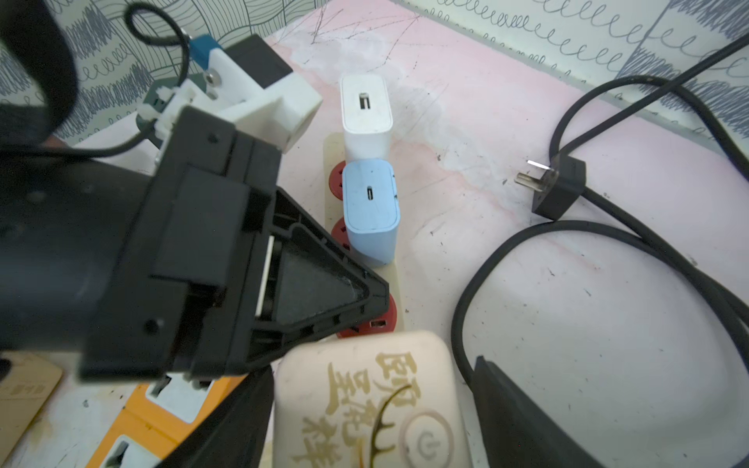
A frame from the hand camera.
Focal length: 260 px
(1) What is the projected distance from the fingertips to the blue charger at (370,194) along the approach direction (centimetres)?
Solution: 8.4 centimetres or so.
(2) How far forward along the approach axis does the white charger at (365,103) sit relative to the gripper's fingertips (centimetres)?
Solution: Looks like 11.7 centimetres.
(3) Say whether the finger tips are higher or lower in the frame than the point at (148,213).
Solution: In the frame, the finger tips appear lower than the point at (148,213).
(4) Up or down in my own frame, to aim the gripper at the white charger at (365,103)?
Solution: Move the gripper up.
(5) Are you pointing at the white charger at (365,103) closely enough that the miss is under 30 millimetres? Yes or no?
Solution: no
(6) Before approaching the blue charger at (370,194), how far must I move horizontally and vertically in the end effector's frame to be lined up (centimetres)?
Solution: Go 0.1 centimetres left and 3.6 centimetres up.
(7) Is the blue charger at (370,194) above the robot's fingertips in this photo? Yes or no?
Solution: Yes.
